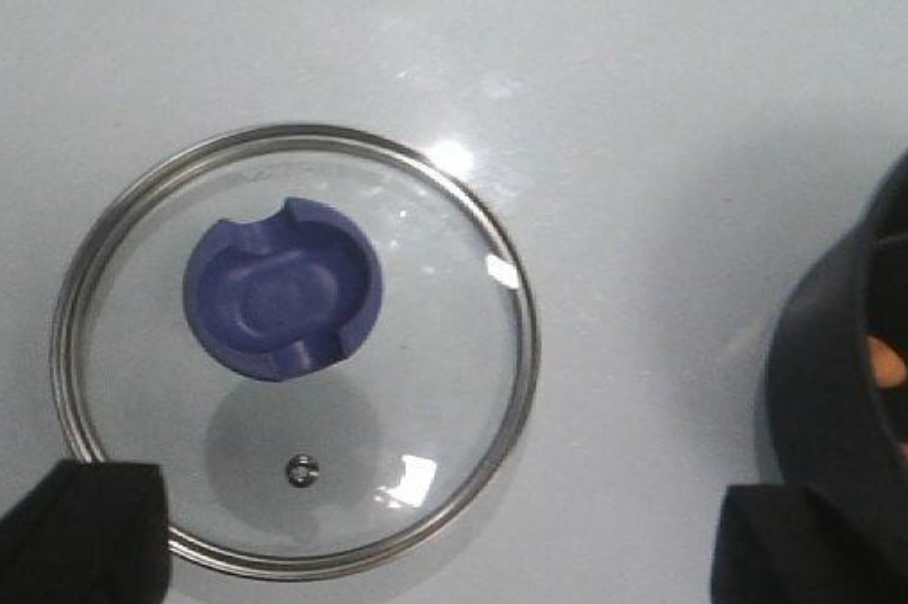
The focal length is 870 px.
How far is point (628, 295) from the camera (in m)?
0.328
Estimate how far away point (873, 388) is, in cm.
23.0
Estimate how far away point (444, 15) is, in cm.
36.5
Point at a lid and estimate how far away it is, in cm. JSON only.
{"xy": [295, 326], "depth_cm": 26.6}
